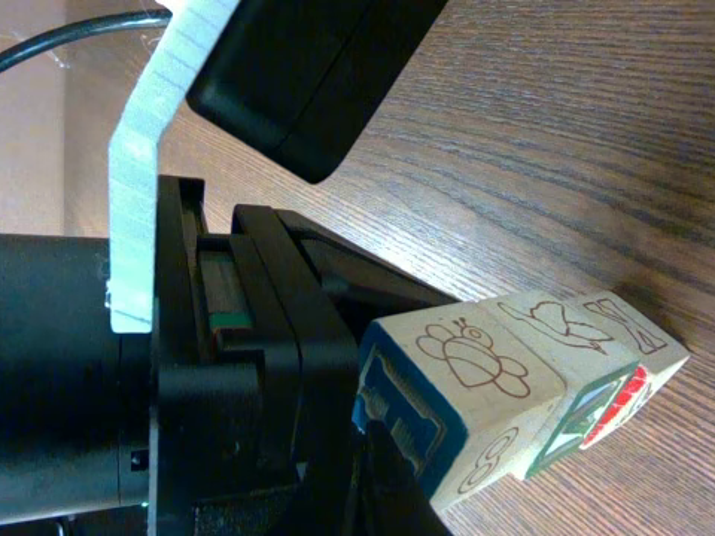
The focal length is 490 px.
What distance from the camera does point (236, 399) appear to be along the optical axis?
6.7 centimetres

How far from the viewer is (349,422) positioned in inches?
3.07

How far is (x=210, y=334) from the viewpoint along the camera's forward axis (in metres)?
0.075

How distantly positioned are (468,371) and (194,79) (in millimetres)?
67

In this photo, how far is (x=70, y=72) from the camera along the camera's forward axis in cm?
69.8

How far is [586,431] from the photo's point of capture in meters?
0.116

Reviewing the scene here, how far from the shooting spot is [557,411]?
0.096m

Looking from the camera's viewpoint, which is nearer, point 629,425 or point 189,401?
point 189,401

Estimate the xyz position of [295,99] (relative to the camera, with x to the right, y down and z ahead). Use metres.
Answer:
(-0.010, -0.027, 0.076)

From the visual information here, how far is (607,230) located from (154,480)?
0.140m

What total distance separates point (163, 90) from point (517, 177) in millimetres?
133

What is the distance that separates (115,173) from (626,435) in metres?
0.155

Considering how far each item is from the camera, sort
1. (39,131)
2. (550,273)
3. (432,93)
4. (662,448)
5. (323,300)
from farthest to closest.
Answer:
(39,131), (432,93), (550,273), (662,448), (323,300)

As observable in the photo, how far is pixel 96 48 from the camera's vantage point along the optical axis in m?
0.585

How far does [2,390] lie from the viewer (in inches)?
3.10

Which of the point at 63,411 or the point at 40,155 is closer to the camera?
the point at 63,411

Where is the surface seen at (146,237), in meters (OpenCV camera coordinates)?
(-0.033, -0.005, 0.075)

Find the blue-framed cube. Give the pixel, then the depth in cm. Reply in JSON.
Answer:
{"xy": [453, 402], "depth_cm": 8.1}
